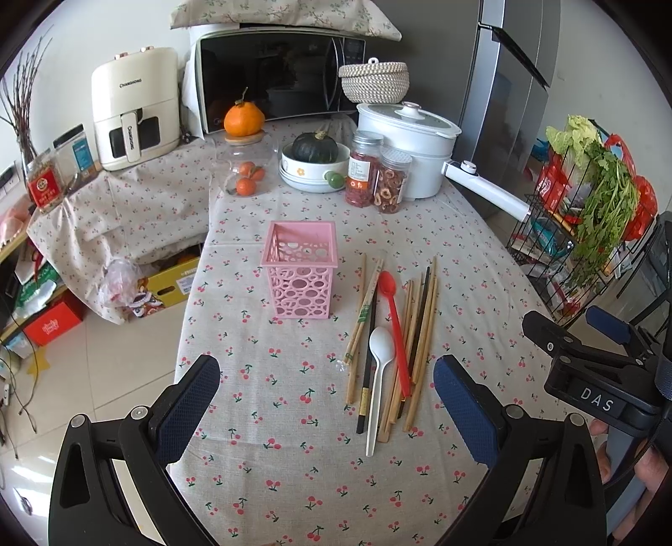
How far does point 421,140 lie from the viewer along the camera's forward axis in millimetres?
411

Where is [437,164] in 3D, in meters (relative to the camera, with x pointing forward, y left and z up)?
(0.457, -0.226, 0.246)

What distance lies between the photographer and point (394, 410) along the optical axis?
0.799 feet

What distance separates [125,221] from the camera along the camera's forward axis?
469mm

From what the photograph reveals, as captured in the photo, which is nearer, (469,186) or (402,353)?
(402,353)

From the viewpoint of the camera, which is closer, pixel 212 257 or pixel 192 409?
pixel 192 409

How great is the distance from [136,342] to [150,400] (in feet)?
0.620

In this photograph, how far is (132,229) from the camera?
1.605 feet

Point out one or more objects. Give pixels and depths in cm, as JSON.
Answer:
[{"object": "white spoon", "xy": [380, 366], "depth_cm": 28.2}, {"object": "pink holder", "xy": [300, 271], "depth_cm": 26.5}, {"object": "red spoon", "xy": [395, 324], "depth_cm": 31.3}, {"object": "cherry-print tablecloth", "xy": [294, 420], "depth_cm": 23.9}]

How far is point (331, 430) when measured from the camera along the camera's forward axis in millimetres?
235

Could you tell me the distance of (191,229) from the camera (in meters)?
0.610

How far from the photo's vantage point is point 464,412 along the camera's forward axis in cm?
7.6

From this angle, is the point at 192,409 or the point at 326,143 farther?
the point at 326,143

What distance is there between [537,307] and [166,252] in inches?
33.61

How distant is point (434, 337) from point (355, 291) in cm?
12.7

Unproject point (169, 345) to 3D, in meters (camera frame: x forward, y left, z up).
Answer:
(0.596, 0.437, -0.170)

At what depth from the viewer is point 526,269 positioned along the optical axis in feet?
1.726

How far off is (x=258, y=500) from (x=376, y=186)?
52.2 centimetres
